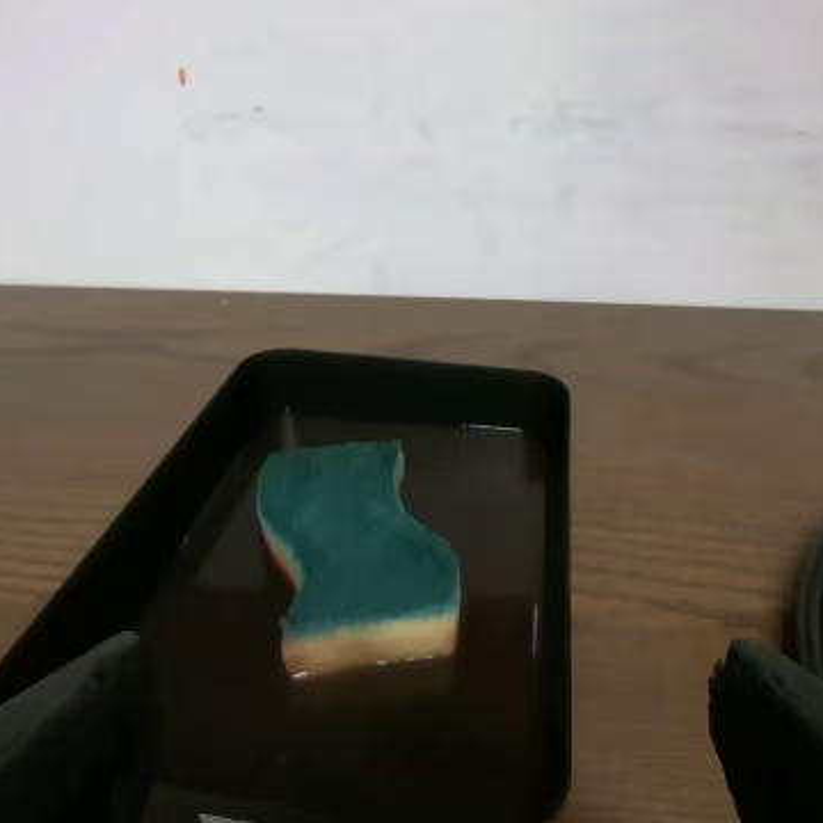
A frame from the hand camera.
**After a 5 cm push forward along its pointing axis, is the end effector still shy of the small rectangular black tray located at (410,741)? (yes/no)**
yes

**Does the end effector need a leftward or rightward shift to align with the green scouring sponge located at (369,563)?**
Confirmed: left.

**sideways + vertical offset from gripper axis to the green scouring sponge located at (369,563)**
Aligning the claw with the green scouring sponge located at (369,563) in the gripper's frame takes 0.028 m to the left and 0.117 m down.

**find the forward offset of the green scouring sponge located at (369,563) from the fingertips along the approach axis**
0.175 m along the approach axis.

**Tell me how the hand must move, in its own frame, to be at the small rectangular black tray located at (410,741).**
The gripper should go 0.009 m to the left, 0.151 m down and 0.116 m forward.

